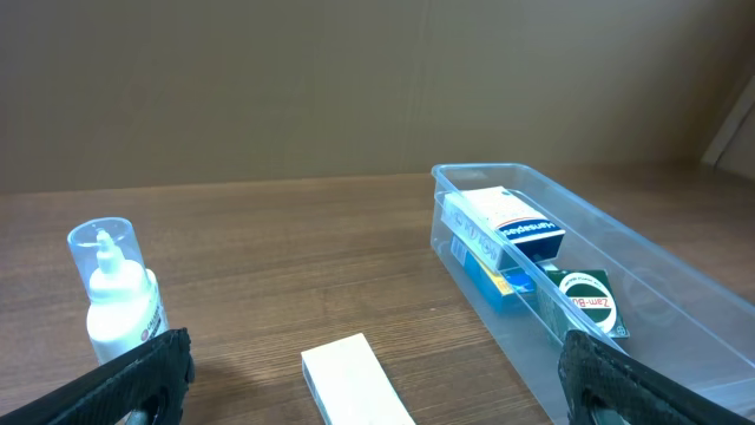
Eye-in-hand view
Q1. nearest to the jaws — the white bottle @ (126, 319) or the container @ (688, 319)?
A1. white bottle

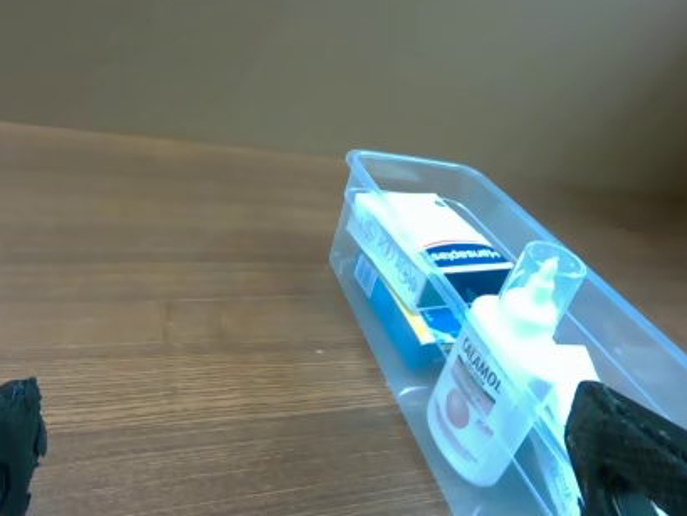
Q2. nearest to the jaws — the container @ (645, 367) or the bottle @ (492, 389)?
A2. bottle

